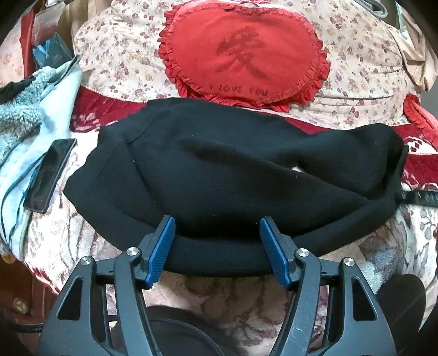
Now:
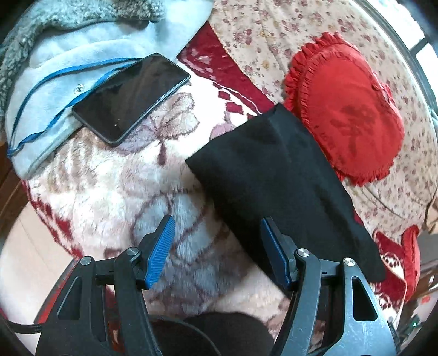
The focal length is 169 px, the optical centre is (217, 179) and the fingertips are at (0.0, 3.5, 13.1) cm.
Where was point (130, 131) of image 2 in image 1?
[49, 198]
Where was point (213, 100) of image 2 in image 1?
[92, 143]
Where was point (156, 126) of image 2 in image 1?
[59, 187]
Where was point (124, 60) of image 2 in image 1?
[37, 160]
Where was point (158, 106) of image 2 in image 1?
[60, 174]
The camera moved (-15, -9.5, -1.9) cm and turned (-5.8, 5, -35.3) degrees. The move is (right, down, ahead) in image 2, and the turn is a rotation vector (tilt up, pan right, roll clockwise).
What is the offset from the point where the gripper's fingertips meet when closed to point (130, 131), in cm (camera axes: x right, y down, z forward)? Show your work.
Match in image 1: (49, 198)
Lens distortion: too large to triangulate
Depth by eye ≈ 15.3 cm
Right of the camera ≈ -9.0 cm
Down from the camera ≈ -5.0 cm
From the fingertips = (right, down, depth) - fingertips = (-9.0, -5.0, 15.3) - (0.0, 3.5, 13.1) = (-9.0, -8.5, 2.2) cm
Between the fingers? no
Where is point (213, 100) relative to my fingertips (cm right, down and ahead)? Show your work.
Match in image 1: (92, 143)
Lens distortion: too large to triangulate
Depth by eye ≈ 22.4 cm
Right of the camera ≈ -0.5 cm
Down from the camera ≈ -11.3 cm
From the fingertips = (right, down, depth) - fingertips = (-0.5, -11.3, 22.4) - (0.0, 3.5, 13.1) = (-0.5, -14.8, 9.3) cm
Between the fingers? no
